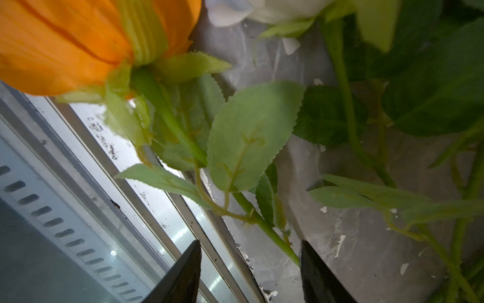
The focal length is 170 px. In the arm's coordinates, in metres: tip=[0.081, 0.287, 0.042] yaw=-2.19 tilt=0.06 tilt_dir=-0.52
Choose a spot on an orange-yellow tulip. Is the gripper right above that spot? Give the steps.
Orange-yellow tulip: at (64, 43)
Where the gripper would land: (248, 203)
Offset right in the image ≈ -0.062 m
Offset up in the image ≈ 0.092 m
Image right, in the arm's axes = (cos(yaw), sin(yaw)) = (cos(-2.19), sin(-2.19)) = (-0.580, -0.814)
Image up, in the arm's axes = (-sin(yaw), cos(yaw)) = (0.814, -0.580)
Move = offset right × image right + offset up × image up = -0.062 × (-0.580, -0.814) + 0.092 × (0.814, -0.580) = (0.111, -0.003) m
Goal = tip + move = (0.081, 0.287) + (0.111, -0.003) = (0.192, 0.284) m
Distance to move = √(0.111² + (-0.003)²) = 0.111 m
Lined up (within 0.02 m)? 0.111 ≥ 0.02, so no
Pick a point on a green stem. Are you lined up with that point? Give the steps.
Green stem: at (145, 83)
Where the gripper would land: (248, 203)
Offset right in the image ≈ -0.044 m
Offset up in the image ≈ 0.080 m
Image right, in the arm's axes = (cos(yaw), sin(yaw)) = (cos(-2.19), sin(-2.19)) = (-0.580, -0.814)
Image up, in the arm's axes = (-sin(yaw), cos(yaw)) = (0.814, -0.580)
Move = offset right × image right + offset up × image up = -0.044 × (-0.580, -0.814) + 0.080 × (0.814, -0.580) = (0.091, -0.011) m
Goal = tip + move = (0.081, 0.287) + (0.091, -0.011) = (0.172, 0.276) m
Distance to move = √(0.091² + (-0.011)²) = 0.092 m
Lined up (within 0.02 m)? 0.092 ≥ 0.02, so no
